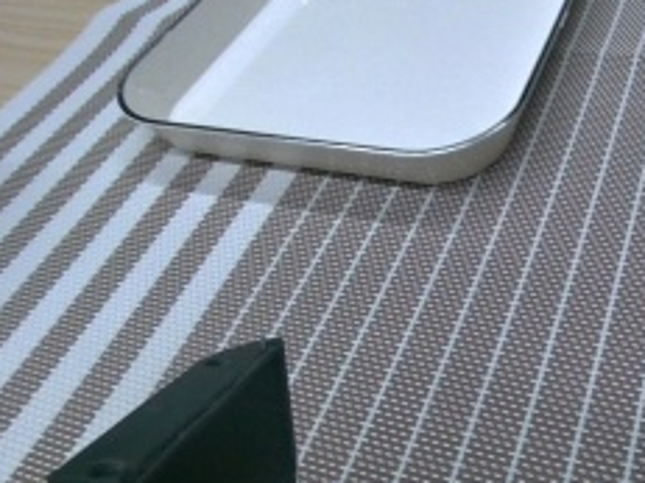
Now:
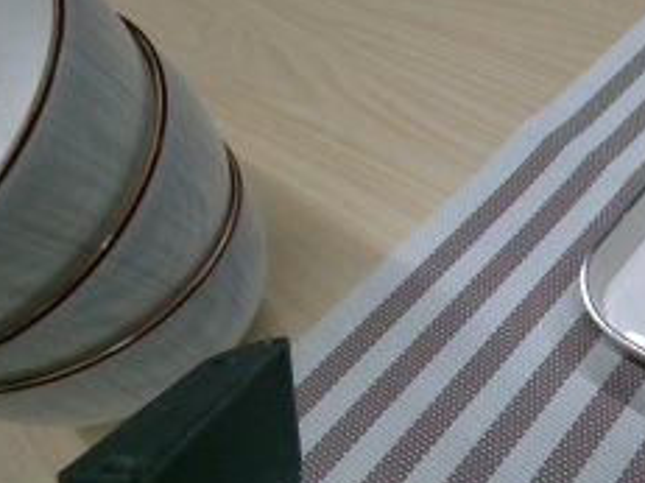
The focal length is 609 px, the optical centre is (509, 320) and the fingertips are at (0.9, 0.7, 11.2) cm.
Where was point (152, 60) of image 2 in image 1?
out of view
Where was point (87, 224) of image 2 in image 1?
out of view
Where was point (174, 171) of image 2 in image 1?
out of view
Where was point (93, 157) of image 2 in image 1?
out of view
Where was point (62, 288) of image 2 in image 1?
out of view
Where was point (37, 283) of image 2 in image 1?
out of view
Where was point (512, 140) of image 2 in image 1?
[88, 29]
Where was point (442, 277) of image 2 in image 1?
[10, 153]
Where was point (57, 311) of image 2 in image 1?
out of view
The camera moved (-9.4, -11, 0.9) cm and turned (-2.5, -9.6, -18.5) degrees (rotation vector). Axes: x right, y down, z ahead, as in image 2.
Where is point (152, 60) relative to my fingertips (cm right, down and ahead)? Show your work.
In image 1: out of view, so can't triangulate
Estimated depth: about 16.3 cm
Right of the camera: about -9.7 cm
Down from the camera: about -7.0 cm
Offset = (right, down, depth) - fingertips = (-9.7, -7.0, 16.3) - (0.9, 0.7, 11.2) = (-10.6, -7.7, 5.1) cm
If I closed now, would that point be between the fingertips? no
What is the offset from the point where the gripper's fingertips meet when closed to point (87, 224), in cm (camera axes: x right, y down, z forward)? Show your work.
In image 1: out of view, so can't triangulate
Estimated depth: about 14.1 cm
Right of the camera = (x - centre x) * depth / focal length = (87 - 509) * 14.1 / 609 = -9.8 cm
Down from the camera = (y - centre y) * depth / focal length = (224 - 320) * 14.1 / 609 = -2.2 cm
Offset = (right, down, depth) - fingertips = (-9.8, -2.2, 14.1) - (0.9, 0.7, 11.2) = (-10.7, -2.9, 2.9) cm
If I closed now, would that point be between the fingertips? no
